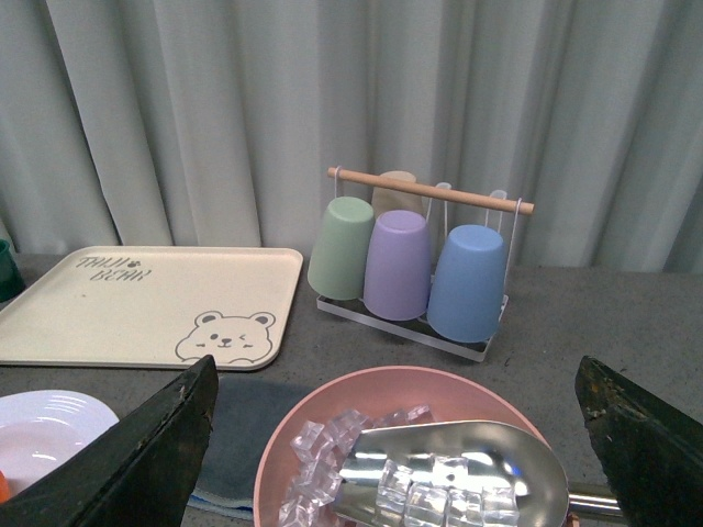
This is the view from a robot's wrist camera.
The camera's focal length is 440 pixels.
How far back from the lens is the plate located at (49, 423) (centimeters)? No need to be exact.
Roughly 42 centimeters
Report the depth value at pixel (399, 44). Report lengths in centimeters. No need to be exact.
Roughly 57 centimeters
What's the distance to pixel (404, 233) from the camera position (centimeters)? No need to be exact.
Roughly 45 centimeters
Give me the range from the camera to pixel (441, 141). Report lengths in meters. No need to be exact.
Roughly 0.62 meters
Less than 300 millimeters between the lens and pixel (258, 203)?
No
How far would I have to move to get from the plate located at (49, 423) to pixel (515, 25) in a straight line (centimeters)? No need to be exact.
Roughly 69 centimeters
